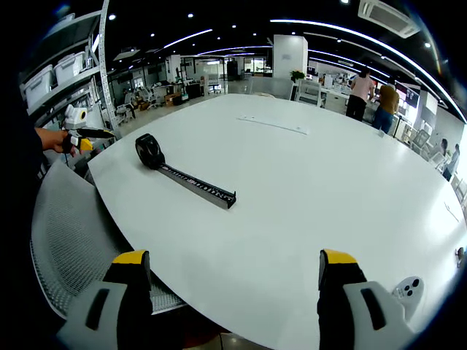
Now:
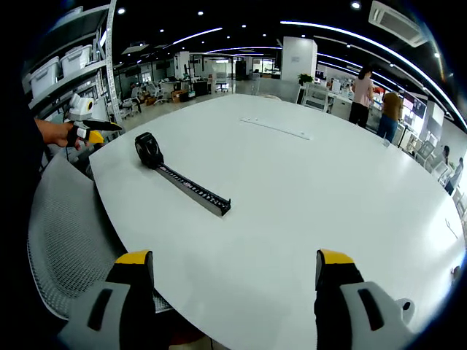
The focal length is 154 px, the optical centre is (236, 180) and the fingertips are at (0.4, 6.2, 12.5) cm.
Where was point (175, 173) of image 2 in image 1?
[178, 171]
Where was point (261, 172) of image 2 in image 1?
[262, 166]
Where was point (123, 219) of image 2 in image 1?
[127, 218]
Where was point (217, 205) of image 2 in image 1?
[222, 198]
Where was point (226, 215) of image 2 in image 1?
[232, 207]
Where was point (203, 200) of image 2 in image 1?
[208, 194]
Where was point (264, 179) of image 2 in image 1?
[265, 172]
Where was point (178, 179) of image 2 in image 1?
[181, 176]
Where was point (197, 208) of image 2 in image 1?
[201, 203]
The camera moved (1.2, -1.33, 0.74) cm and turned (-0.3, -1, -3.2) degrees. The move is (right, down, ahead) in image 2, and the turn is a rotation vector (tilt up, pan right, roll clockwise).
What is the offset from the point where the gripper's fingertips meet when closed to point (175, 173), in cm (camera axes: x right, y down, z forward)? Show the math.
In image 1: (178, 171)
Lens distortion: small
Corrected for the turn = (178, 171) rotated by (0.3, 1, 3.2) degrees = (182, 167)
Shift in x = 182 - 175 = 7 px, too small to triangulate
Depth: about 33.6 cm
Right of the camera: about -13.9 cm
Down from the camera: about -1.7 cm
Offset = (right, down, depth) - fingertips = (-13.9, -1.7, 33.6) - (0.4, 6.2, 12.5) = (-14.3, -7.9, 21.1) cm
Between the fingers? no
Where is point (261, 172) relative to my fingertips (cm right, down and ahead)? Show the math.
In image 1: (262, 166)
Lens distortion: small
Corrected for the turn = (262, 166) rotated by (0.3, 1, 3.2) degrees = (266, 167)
Shift in x = 266 - 261 = 5 px, too small to triangulate
Depth: about 35.4 cm
Right of the camera: about 5.9 cm
Down from the camera: about -1.8 cm
Offset = (right, down, depth) - fingertips = (5.9, -1.8, 35.4) - (0.4, 6.2, 12.5) = (5.5, -8.0, 22.9) cm
Between the fingers? no
